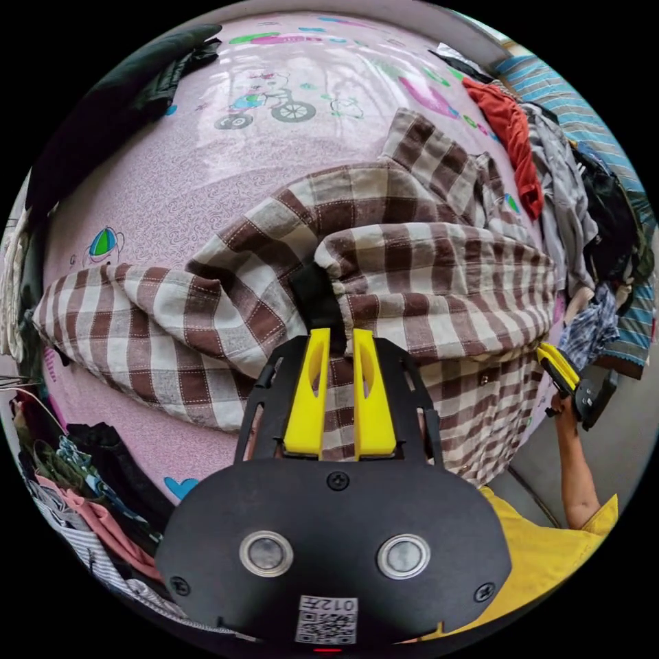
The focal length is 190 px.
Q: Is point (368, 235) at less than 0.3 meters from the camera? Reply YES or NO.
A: YES
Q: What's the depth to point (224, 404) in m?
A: 0.17 meters
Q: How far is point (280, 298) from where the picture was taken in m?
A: 0.17 meters
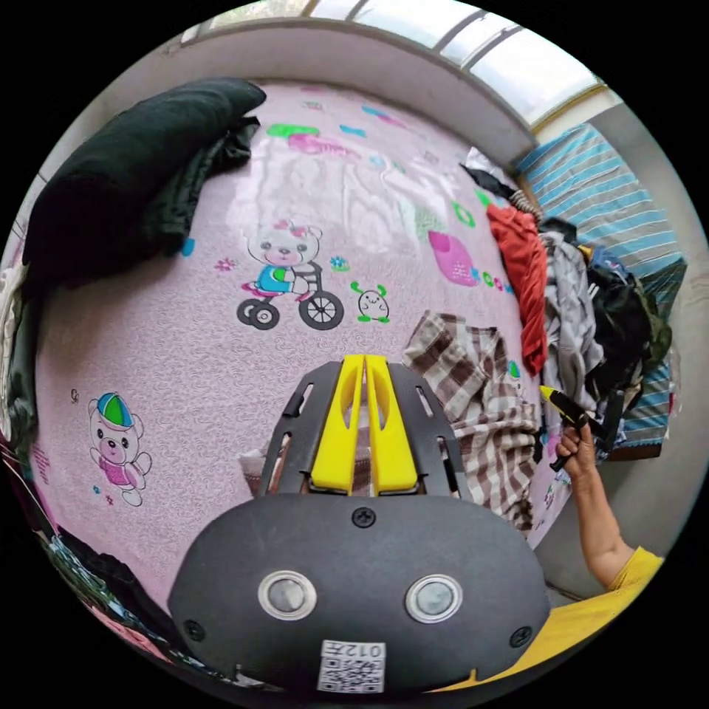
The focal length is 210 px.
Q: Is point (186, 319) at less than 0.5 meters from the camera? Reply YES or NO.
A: YES
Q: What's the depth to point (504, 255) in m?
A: 0.47 meters
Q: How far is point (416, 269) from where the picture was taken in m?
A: 0.34 meters
